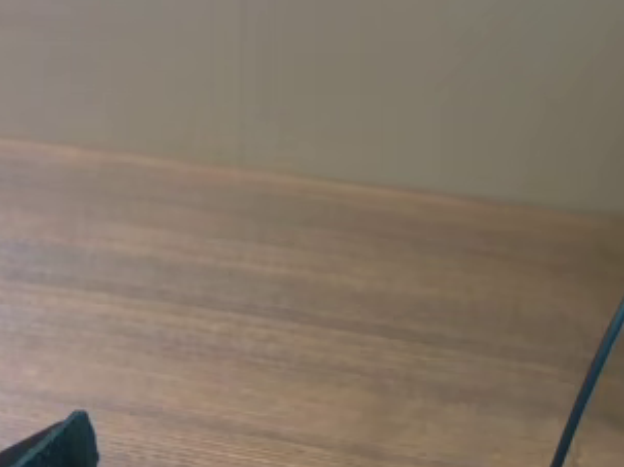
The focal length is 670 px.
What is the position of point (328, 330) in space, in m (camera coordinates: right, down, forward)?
(0.012, 0.061, 0.431)

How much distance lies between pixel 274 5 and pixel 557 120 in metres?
0.266

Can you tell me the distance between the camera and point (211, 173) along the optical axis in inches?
25.36

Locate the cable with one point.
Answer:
(565,441)

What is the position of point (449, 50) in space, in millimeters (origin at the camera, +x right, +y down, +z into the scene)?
(120, -158, 561)

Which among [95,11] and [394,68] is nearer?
[394,68]

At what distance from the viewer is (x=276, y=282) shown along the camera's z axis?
0.481m

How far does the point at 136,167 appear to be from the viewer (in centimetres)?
65.4

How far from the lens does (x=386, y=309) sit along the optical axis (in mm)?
452

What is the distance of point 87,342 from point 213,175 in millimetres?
258

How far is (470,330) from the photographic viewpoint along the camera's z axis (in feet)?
1.411

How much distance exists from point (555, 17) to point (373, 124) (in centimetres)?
18.5

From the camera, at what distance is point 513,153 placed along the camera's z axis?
588 millimetres

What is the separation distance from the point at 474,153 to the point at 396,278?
176mm

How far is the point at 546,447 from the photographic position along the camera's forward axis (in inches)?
13.30

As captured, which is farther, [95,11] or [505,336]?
[95,11]

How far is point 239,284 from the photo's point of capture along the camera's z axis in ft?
1.568

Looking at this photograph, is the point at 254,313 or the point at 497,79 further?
the point at 497,79
